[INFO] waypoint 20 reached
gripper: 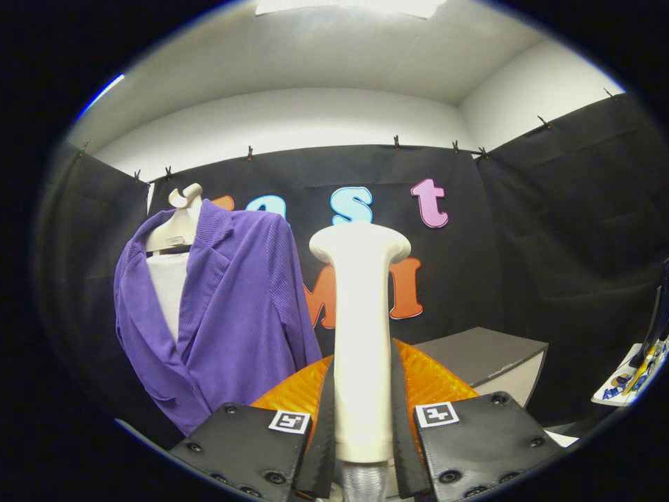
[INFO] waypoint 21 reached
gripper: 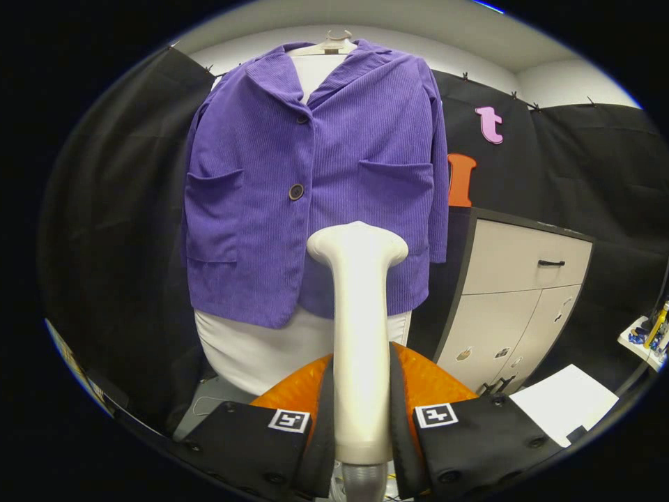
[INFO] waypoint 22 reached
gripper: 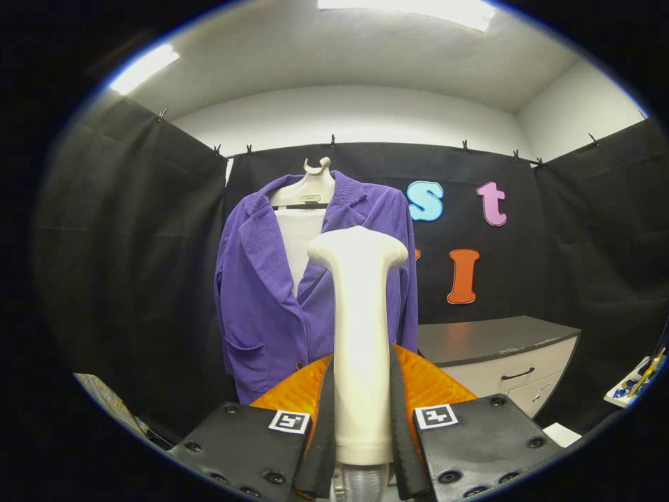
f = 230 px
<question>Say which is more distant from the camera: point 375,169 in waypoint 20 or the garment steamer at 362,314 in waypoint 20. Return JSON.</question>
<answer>{"estimate": "point 375,169 in waypoint 20"}</answer>
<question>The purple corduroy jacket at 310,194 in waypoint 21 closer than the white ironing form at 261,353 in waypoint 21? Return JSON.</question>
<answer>{"estimate": true}</answer>
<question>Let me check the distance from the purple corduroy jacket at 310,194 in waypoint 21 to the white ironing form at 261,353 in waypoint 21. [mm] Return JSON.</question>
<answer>{"estimate_mm": 295}</answer>
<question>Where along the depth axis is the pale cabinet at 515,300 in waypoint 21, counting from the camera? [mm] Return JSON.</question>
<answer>{"estimate_mm": 378}</answer>
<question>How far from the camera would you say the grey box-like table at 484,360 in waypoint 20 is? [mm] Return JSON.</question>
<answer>{"estimate_mm": 418}</answer>
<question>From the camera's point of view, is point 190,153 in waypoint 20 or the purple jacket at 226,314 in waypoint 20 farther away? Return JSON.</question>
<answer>{"estimate": "point 190,153 in waypoint 20"}</answer>
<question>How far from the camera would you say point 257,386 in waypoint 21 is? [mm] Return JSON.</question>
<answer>{"estimate_mm": 345}</answer>
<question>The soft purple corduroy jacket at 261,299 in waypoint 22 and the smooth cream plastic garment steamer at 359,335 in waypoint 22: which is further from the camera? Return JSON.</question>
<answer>{"estimate": "soft purple corduroy jacket"}</answer>
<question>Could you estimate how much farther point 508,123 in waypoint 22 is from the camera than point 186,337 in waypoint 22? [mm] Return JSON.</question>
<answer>{"estimate_mm": 624}</answer>
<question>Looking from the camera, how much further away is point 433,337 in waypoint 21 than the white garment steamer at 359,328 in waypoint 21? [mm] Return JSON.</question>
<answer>{"estimate_mm": 286}</answer>
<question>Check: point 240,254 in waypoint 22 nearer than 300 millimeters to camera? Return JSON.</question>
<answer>{"estimate": false}</answer>
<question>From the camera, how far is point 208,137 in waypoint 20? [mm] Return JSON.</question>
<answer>{"estimate_mm": 1425}</answer>
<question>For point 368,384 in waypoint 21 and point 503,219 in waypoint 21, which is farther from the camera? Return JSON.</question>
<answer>{"estimate": "point 503,219 in waypoint 21"}</answer>
